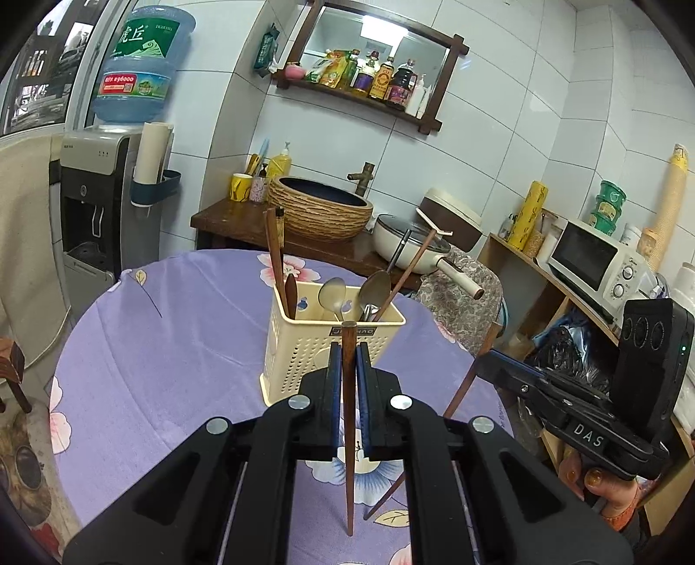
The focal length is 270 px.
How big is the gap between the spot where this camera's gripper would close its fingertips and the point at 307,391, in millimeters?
42

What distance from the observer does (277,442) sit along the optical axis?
0.203ft

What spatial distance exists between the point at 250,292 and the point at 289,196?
397 millimetres

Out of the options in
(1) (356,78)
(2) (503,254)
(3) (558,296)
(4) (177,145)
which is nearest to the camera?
(4) (177,145)

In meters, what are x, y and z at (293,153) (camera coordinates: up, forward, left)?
(0.566, 1.073, 0.238)

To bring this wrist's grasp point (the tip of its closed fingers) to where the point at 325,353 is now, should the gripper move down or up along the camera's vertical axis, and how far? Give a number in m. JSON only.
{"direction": "down", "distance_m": 0.040}

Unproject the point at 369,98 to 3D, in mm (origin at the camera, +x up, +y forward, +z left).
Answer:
(745, 905, -91)

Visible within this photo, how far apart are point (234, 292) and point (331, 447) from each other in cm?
46.0

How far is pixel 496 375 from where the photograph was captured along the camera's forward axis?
0.147 meters

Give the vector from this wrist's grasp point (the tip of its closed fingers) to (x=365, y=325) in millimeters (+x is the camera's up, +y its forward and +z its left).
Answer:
(-11, 140, -19)

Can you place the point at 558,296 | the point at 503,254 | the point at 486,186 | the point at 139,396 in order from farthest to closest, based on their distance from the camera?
the point at 503,254 → the point at 486,186 → the point at 558,296 → the point at 139,396

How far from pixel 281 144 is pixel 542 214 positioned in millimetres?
1274

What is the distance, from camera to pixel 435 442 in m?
0.062

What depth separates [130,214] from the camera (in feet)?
1.903

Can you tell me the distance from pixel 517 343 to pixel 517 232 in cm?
53.5

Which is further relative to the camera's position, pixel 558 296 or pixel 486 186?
pixel 486 186

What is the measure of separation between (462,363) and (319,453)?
50.6 cm

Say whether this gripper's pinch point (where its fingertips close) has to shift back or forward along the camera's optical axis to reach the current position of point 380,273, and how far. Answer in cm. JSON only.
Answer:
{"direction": "forward", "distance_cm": 18.1}

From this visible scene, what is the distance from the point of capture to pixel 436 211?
3.313 feet

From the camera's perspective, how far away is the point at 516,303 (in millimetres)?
1186

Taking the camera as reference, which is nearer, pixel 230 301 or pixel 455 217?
pixel 230 301

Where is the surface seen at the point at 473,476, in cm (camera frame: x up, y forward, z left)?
(-5.5, 5.4, -3.6)

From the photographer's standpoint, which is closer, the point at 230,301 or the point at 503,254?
the point at 230,301

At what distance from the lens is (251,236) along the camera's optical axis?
2.526ft

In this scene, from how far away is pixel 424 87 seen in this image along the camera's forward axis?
2.919ft

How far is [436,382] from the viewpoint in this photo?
0.428 metres

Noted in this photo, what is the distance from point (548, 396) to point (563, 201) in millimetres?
1355
